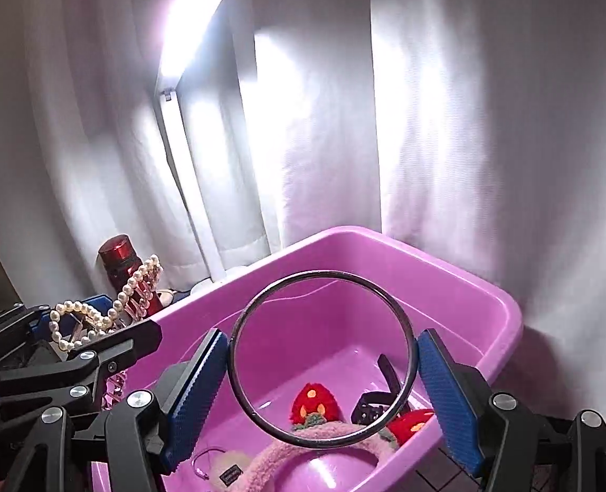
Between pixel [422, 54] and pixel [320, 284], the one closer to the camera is pixel [422, 54].
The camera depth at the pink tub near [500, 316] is 23.2 centimeters.
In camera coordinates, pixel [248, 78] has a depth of 44.2 centimeters.
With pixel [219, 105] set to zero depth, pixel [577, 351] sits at -31.4 centimeters.
